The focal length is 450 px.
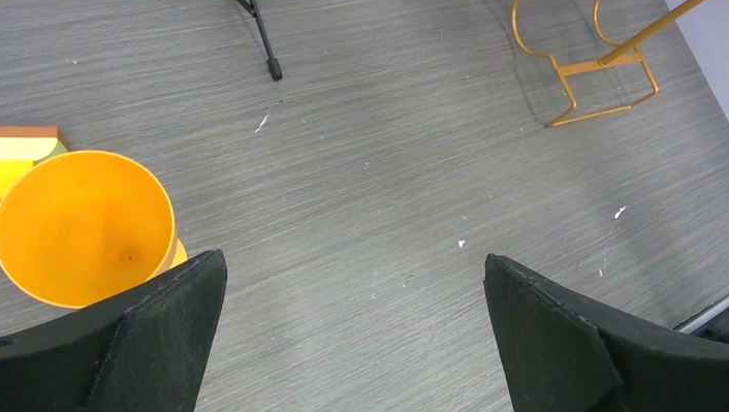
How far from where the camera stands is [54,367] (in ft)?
0.216

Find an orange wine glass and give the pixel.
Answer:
(84,227)

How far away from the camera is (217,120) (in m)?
0.431

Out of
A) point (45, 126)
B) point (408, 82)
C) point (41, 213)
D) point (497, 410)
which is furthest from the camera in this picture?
point (408, 82)

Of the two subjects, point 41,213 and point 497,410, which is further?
point 497,410

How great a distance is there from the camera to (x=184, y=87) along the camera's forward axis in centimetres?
42.9

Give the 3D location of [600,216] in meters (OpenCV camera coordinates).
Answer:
(0.289, 0.013, 0.547)

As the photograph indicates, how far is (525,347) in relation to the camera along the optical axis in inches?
4.42

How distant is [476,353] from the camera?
45.1cm

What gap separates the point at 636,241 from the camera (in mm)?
554

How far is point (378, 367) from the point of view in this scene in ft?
1.370

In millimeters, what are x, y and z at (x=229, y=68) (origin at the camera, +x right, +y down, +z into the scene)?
(-136, -139, 448)

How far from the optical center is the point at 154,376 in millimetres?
98

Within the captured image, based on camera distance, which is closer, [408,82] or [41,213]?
[41,213]

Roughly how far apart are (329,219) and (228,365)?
0.524 feet

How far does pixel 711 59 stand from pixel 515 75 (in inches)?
14.47

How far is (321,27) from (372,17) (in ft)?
0.215

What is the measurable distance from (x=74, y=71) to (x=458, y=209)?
0.398m
